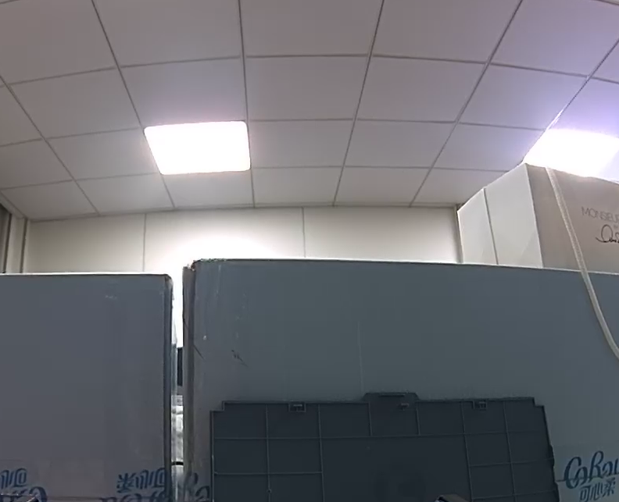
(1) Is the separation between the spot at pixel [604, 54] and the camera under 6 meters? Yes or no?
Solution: yes
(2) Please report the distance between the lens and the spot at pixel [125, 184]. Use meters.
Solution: 3.80 meters
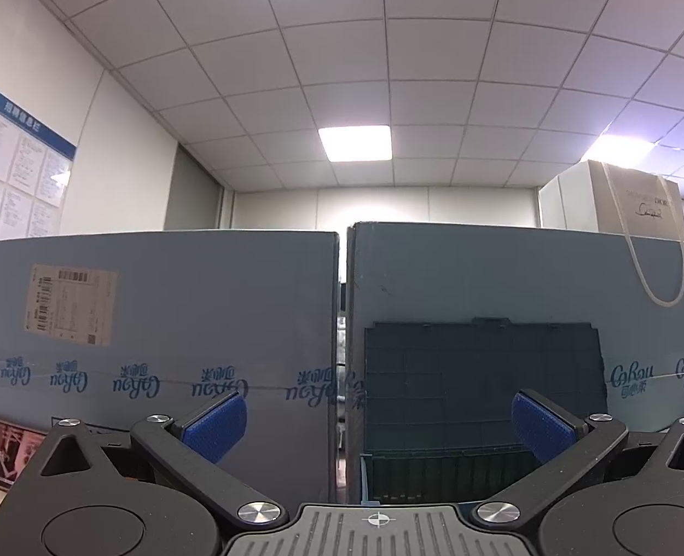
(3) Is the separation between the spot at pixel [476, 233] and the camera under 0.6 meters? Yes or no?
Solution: yes
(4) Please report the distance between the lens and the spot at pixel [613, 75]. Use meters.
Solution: 2.02 meters
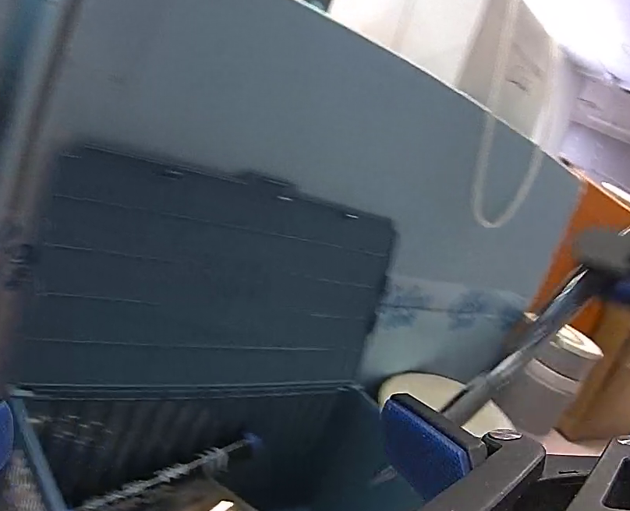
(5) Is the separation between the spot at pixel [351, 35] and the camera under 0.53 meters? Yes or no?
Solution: yes
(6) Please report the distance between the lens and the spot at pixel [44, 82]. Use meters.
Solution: 0.19 meters
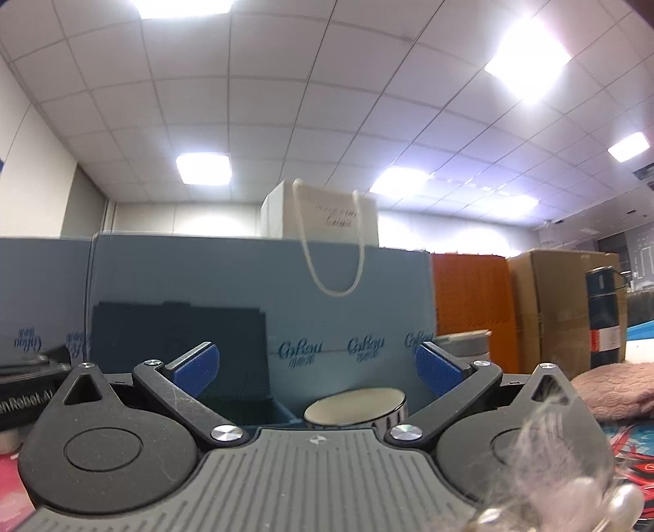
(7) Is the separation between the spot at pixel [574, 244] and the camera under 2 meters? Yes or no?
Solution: no
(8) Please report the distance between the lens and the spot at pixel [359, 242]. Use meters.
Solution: 0.43 meters
